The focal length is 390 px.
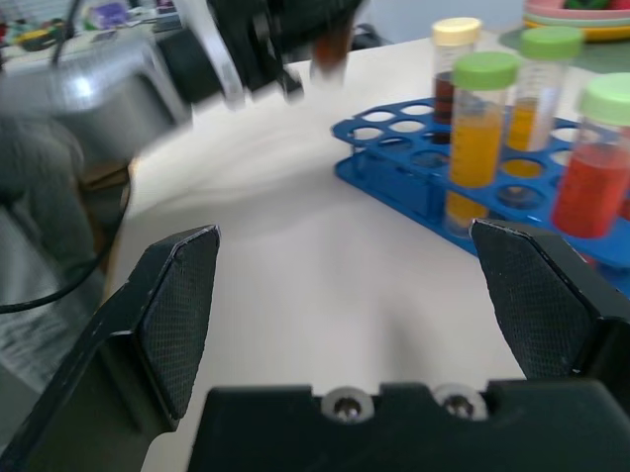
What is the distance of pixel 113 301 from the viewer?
0.216 feet

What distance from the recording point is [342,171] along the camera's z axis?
0.327 meters

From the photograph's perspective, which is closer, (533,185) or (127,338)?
(127,338)

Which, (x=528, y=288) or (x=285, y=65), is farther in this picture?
(x=285, y=65)

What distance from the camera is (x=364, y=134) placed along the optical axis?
0.354m

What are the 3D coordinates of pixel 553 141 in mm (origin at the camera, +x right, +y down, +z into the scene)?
(161, -64, 265)

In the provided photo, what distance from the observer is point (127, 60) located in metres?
0.217

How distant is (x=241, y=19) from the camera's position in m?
0.209

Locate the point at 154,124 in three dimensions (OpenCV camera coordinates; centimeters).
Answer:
(-9.8, -6.8, 23.6)

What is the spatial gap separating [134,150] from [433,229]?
0.197 metres

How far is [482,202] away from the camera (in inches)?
8.66

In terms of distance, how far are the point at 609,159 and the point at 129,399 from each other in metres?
0.197

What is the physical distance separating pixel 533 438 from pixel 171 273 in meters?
0.060

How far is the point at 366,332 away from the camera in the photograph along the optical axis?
0.200 meters

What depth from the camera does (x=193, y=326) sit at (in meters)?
0.081

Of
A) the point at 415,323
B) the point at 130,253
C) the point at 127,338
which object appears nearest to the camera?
the point at 127,338

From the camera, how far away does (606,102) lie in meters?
0.158

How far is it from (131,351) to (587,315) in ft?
0.236

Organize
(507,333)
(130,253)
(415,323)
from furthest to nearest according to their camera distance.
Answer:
(130,253)
(415,323)
(507,333)

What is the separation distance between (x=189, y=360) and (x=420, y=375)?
130 mm

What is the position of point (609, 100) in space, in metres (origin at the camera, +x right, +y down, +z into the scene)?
(0.118, -0.054, 0.157)

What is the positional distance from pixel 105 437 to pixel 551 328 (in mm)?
77

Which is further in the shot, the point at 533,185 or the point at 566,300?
the point at 533,185
